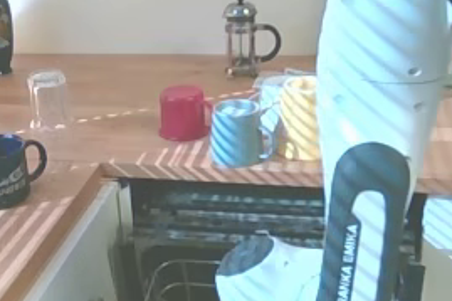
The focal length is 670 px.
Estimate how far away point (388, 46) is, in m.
0.551
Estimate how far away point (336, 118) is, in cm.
58.6
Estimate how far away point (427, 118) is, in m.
0.575
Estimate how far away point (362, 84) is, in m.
0.568
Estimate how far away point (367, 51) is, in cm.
55.9
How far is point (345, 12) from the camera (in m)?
0.568
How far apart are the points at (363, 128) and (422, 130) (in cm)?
5.1
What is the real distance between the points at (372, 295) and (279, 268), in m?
0.127
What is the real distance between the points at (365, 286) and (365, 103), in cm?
15.8
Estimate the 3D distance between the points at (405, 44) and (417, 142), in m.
0.084
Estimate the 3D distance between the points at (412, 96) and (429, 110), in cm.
2.4
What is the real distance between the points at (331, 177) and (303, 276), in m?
0.153
